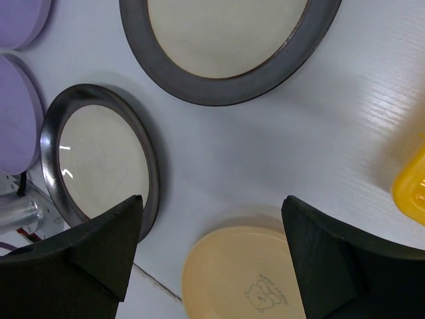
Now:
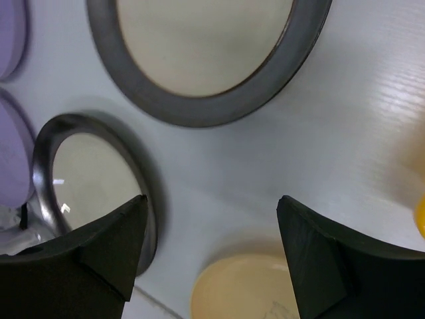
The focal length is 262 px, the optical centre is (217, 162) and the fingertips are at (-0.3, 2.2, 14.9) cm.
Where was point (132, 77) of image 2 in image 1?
[153, 55]
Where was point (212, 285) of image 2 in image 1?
[204, 256]
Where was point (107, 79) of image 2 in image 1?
[128, 55]
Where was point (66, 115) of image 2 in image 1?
[83, 86]
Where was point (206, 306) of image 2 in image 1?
[197, 276]
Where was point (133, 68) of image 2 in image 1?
[156, 47]
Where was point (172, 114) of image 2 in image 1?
[186, 92]
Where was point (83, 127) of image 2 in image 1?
[97, 99]
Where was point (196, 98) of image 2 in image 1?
[210, 79]
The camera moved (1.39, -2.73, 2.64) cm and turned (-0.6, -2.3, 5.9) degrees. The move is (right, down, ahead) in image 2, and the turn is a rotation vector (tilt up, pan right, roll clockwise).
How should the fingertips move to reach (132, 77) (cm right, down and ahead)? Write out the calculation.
Same point in image 1: (153, 55)
Lens distortion: small
With the camera's turn undone = (153, 55) rotated by (0.6, 2.3, -5.9) degrees = (153, 59)
Disparity in x = 153 - 132 = 21 px
Pixels from centre = 153 - 217 = -64 px
Depth = (focal length * move right - pixels from centre * move ahead) / disparity = (262 * 1.39 - (-64) * 2.64) / 21 = (364.18 - (-168.96)) / 21 = 533.14 / 21 = 25.4 cm
Right of the camera = (x - centre x) * depth / focal length = (132 - 217) * 25.4 / 262 = -8.2 cm
Down from the camera = (y - centre y) * depth / focal length = (77 - 162) * 25.4 / 262 = -8.2 cm
From the fingertips = (right, down, depth) - fingertips = (-8.2, -8.2, 25.4) - (-0.3, 2.2, 14.9) = (-7.9, -10.4, 10.5) cm
Between the fingers? no
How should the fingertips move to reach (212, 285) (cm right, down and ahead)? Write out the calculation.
Same point in image 1: (204, 256)
Lens distortion: small
With the camera's turn undone = (204, 256) rotated by (0.6, 2.3, -5.9) degrees = (224, 253)
Disparity in y = 253 - 285 = -32 px
Pixels from centre = 253 - 162 = 91 px
Depth = (focal length * move down - pixels from centre * move ahead) / disparity = (262 * (-2.73) - 91 * 2.64) / (-32) = (-715.26 - 240.24) / (-32) = -955.5 / (-32) = 29.9 cm
Right of the camera = (x - centre x) * depth / focal length = (212 - 217) * 29.9 / 262 = -0.6 cm
Down from the camera = (y - centre y) * depth / focal length = (285 - 162) * 29.9 / 262 = 14.0 cm
From the fingertips = (right, down, depth) - fingertips = (-0.6, 14.0, 29.9) - (-0.3, 2.2, 14.9) = (-0.3, 11.8, 15.0) cm
Between the fingers? no
